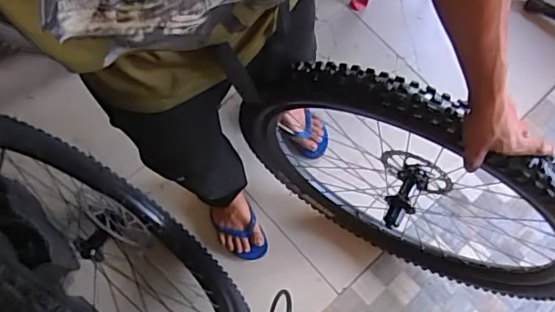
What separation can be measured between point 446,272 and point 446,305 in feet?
0.464

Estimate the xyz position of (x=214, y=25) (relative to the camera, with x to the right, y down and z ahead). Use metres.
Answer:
(-0.058, -0.120, 0.487)

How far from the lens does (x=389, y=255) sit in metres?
1.363

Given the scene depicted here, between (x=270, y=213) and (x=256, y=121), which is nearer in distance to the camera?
(x=256, y=121)

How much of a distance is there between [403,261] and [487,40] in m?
0.916

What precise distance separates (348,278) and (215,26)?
997mm

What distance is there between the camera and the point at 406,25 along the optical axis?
1580 mm

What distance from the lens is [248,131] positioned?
1.117 m

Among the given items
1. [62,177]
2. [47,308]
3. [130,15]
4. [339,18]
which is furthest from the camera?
[339,18]

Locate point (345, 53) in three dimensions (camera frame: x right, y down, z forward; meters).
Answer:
(0.199, -0.299, 1.523)

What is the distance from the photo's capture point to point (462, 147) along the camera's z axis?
2.270 feet

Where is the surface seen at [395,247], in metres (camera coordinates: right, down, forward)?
(0.302, 0.232, 1.334)

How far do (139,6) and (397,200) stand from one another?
0.755 metres

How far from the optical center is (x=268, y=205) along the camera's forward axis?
140.0 centimetres

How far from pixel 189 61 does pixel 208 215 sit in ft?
2.674

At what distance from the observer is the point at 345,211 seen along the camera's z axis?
1328 mm

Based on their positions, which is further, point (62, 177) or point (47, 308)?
point (62, 177)

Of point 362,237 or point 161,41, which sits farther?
point 362,237

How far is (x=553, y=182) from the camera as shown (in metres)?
0.706

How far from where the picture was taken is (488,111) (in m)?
0.609

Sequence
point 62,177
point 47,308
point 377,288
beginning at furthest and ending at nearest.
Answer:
point 377,288 → point 62,177 → point 47,308

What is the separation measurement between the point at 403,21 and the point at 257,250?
815mm

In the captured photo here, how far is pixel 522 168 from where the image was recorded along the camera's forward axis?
693mm
